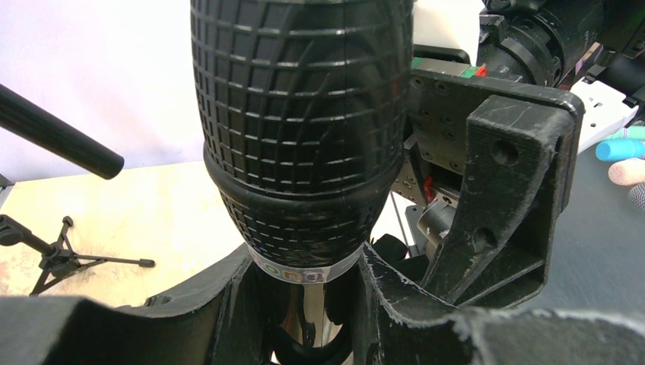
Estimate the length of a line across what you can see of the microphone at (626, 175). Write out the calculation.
Physical size ~ 4.5 cm
Endpoints: (626, 160), (626, 185)
Apparent size = 185 - 160 = 25 px
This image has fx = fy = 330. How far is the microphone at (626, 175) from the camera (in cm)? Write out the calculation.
Distance from the camera = focal length * physical size / apparent size = 330 * 4.5 / 25 = 59.4 cm
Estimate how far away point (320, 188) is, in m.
0.068
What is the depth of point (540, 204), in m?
0.105
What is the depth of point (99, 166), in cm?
39.0
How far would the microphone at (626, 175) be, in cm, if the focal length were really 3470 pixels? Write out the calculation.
Distance from the camera = focal length * physical size / apparent size = 3470 * 4.5 / 25 = 624.6 cm
